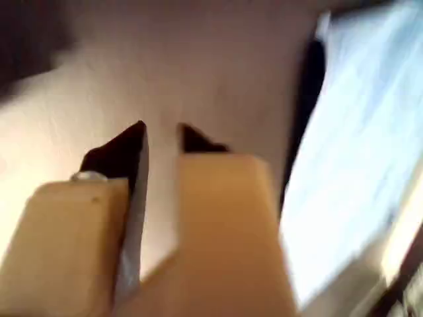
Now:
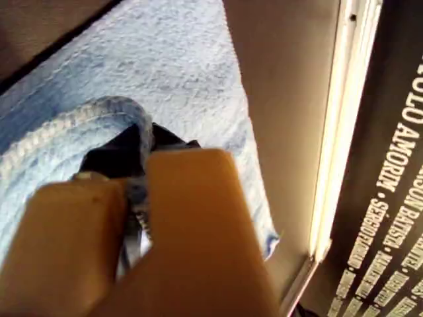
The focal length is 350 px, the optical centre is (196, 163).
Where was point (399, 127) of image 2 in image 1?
out of view
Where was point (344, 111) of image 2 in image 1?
out of view
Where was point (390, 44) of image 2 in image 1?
out of view
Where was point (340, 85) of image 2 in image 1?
out of view
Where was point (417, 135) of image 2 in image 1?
out of view
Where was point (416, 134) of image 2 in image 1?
out of view
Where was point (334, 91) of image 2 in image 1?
out of view
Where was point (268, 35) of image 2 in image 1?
out of view
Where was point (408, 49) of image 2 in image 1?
out of view
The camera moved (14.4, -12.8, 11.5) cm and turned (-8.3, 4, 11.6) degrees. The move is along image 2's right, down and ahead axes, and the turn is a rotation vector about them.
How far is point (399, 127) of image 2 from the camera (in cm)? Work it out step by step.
Same point in image 1: out of view, so can't triangulate
Depth ≈ 42.7 cm
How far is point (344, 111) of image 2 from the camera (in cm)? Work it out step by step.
Same point in image 1: out of view, so can't triangulate
Depth ≈ 36.0 cm
